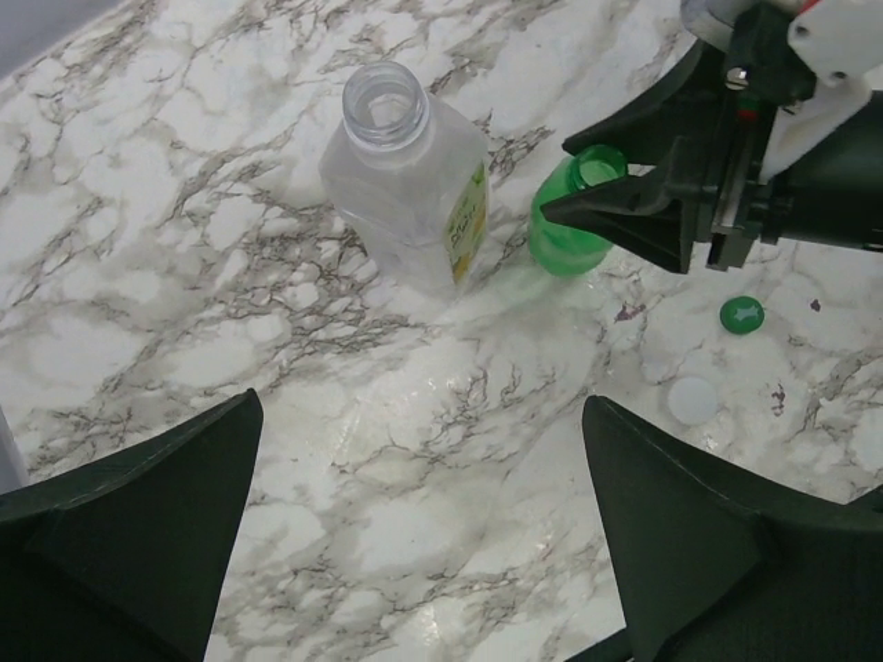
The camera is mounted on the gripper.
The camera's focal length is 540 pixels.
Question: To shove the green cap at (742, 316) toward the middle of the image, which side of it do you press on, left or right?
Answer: right

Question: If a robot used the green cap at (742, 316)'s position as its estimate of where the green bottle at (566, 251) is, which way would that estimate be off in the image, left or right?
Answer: right

